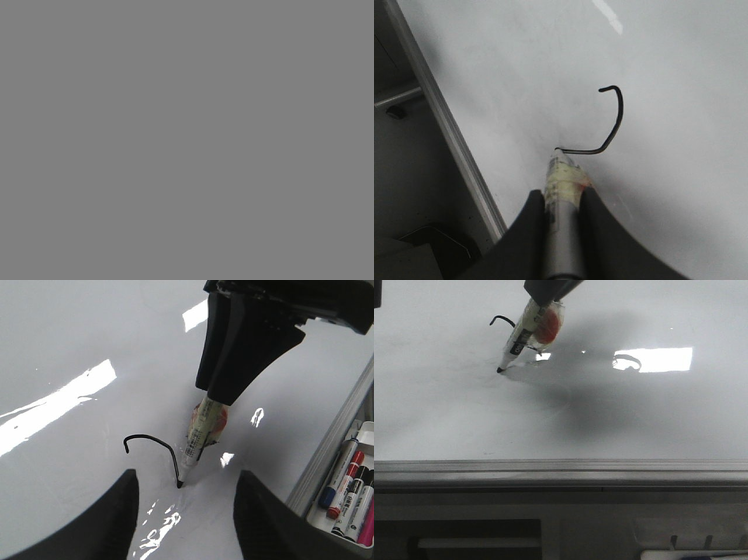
**Question:** Estimate how much forward motion is left before the fingertips draw level with the stroke located at (153, 439). Answer in m.
**Answer:** 0.125 metres

**Question:** need to line the fingers up with the stroke located at (153, 439), which way, left or right?
**Answer:** left

